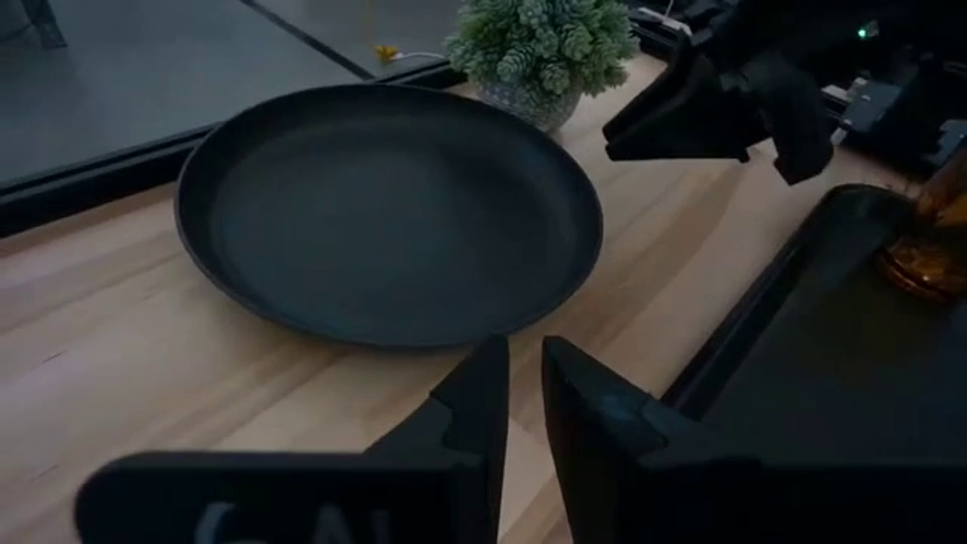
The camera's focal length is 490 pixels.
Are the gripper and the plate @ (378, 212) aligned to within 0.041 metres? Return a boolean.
False
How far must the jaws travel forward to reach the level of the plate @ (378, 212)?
0.207 metres.
